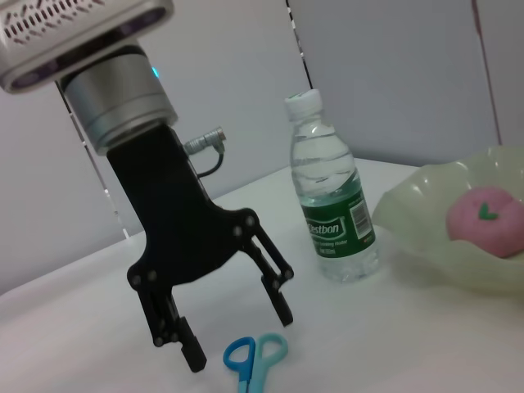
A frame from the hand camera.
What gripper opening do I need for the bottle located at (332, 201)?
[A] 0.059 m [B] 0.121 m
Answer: A
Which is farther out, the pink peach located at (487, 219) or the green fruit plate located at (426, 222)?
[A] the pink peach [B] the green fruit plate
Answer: B
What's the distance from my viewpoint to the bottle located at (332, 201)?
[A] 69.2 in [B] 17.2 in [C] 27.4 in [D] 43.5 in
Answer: B
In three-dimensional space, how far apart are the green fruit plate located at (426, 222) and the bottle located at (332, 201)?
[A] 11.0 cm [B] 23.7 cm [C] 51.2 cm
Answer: A
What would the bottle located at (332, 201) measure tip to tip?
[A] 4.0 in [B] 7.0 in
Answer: B
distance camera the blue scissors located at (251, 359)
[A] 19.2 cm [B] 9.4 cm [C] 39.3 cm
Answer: C
